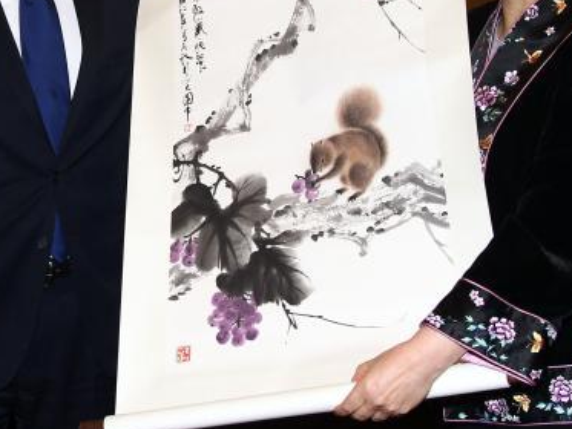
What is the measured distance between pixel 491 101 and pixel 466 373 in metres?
0.41

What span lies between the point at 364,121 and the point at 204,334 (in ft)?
1.26

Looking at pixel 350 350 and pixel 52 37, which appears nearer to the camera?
pixel 350 350

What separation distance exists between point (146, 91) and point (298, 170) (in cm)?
31

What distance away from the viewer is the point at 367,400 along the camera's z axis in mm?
1652

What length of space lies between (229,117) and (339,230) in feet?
0.88

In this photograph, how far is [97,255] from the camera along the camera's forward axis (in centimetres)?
213

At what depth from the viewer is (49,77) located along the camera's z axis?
6.99 ft

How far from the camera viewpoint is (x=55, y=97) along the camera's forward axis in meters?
2.13

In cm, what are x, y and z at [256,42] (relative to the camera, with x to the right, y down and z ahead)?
(-4, -27, 197)

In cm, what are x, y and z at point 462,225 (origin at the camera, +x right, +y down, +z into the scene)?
(24, 1, 175)

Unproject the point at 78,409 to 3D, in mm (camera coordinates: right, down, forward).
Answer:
(-354, 335, 2156)

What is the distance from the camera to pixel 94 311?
2141mm

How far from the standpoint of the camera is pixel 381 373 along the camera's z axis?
1650mm

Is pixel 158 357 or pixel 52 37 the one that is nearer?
pixel 158 357

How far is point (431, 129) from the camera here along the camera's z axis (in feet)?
5.91

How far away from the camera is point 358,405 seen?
65.1 inches

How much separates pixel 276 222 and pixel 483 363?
365 millimetres

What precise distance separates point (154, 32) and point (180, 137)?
0.71ft

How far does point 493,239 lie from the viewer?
1.72 m
